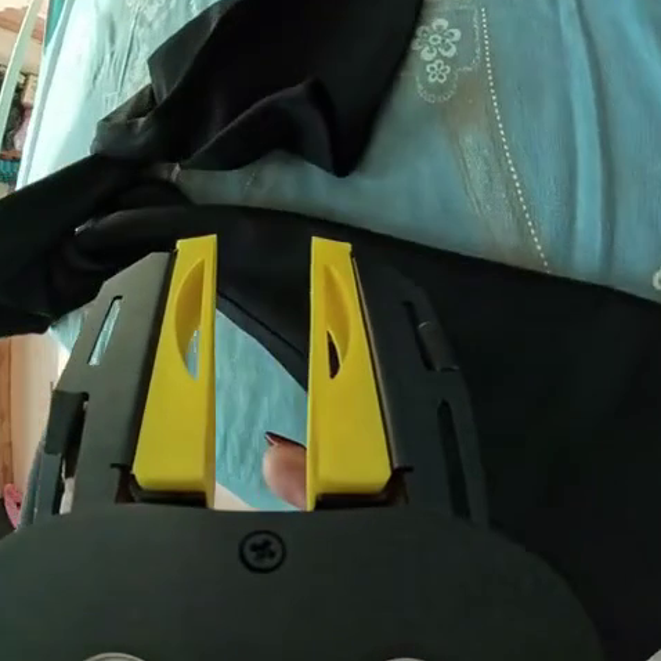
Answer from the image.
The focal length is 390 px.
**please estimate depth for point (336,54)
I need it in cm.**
I'd estimate 26.9 centimeters.

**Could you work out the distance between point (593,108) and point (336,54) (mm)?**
About 205 millimeters apart.

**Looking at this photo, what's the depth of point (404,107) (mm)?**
Estimated at 261 millimeters.

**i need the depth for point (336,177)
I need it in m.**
Point (336,177) sits about 0.299 meters away.

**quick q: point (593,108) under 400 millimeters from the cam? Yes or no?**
Yes

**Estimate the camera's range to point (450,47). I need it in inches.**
9.2 inches, roughly.

